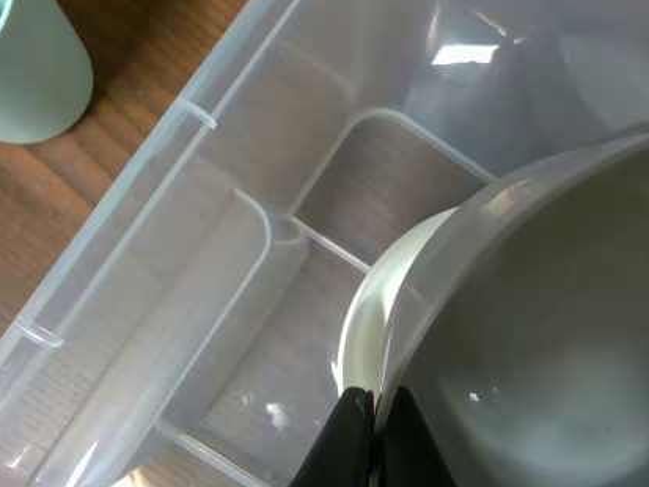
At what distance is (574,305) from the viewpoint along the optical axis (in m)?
0.134

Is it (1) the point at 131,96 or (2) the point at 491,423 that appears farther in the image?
(1) the point at 131,96

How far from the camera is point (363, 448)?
0.230 feet

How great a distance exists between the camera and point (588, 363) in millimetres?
137

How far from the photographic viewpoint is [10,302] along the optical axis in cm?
23.1

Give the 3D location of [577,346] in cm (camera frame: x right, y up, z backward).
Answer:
(7.1, -2.9, -13.6)

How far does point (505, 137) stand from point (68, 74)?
18.9 centimetres

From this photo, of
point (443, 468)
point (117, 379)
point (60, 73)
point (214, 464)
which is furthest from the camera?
point (214, 464)

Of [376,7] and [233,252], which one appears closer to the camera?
[233,252]

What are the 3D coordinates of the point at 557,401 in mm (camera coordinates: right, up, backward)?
(66, -45, -139)

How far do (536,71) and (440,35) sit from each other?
5.0 cm

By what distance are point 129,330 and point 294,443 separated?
0.415ft

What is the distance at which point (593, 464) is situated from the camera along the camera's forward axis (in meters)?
0.139

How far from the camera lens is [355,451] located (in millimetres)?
68

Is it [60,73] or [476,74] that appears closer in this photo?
[60,73]

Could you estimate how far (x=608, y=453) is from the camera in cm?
14.0

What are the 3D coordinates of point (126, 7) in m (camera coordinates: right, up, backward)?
(-0.089, 0.108, -0.240)

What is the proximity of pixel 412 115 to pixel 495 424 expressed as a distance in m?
0.149

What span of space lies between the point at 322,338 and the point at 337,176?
2.91 inches

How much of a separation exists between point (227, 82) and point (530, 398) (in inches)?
4.48

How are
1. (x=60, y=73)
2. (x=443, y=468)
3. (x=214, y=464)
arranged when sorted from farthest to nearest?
(x=214, y=464) → (x=60, y=73) → (x=443, y=468)

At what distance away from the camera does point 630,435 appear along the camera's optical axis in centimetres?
13.9

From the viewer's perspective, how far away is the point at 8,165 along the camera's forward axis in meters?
0.234
